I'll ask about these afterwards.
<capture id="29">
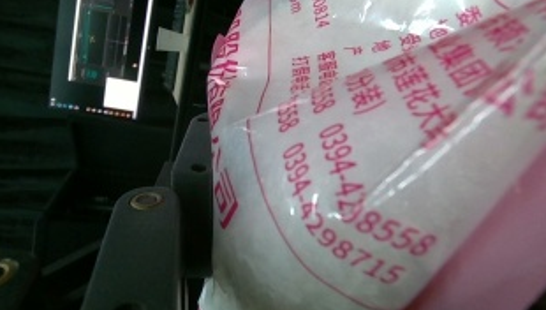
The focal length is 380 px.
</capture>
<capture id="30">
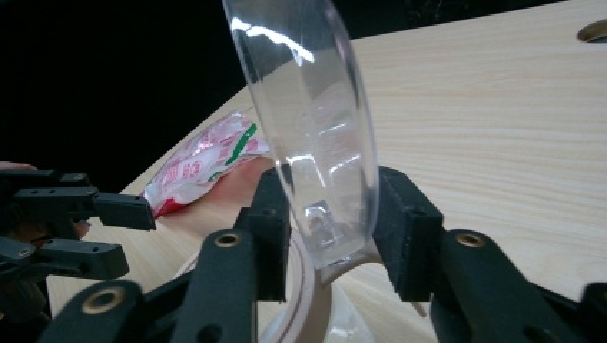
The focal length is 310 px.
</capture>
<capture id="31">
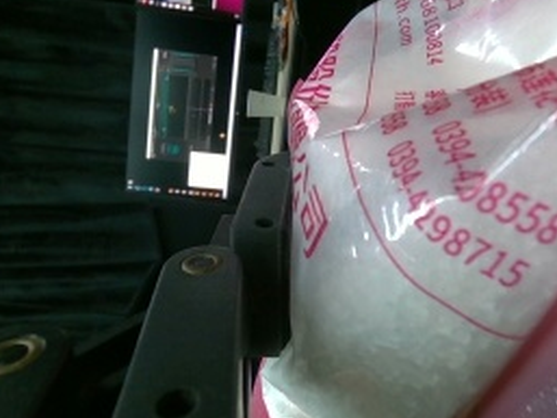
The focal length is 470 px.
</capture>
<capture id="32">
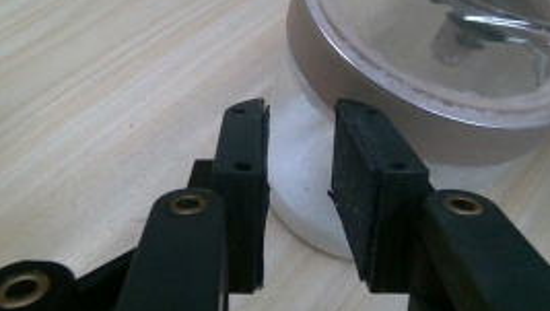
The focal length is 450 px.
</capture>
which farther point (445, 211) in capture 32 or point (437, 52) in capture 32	point (437, 52) in capture 32
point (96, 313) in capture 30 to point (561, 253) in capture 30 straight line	0.7 feet
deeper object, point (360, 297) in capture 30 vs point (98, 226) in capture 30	point (98, 226) in capture 30
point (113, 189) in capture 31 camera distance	6.9 feet
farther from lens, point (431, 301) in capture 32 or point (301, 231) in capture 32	point (301, 231) in capture 32
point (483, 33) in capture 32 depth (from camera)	0.3 feet
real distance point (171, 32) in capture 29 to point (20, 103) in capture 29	3.6 feet
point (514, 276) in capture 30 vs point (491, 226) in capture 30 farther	point (491, 226) in capture 30
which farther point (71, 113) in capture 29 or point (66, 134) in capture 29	point (66, 134) in capture 29
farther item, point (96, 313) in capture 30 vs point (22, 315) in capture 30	point (22, 315) in capture 30
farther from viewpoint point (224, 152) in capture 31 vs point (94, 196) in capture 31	point (94, 196) in capture 31
